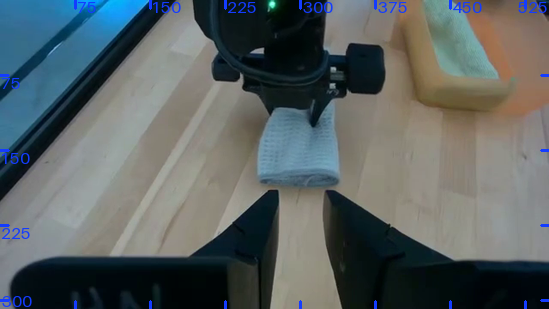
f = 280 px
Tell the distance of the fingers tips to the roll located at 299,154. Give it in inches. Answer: Approximately 9.0 inches.
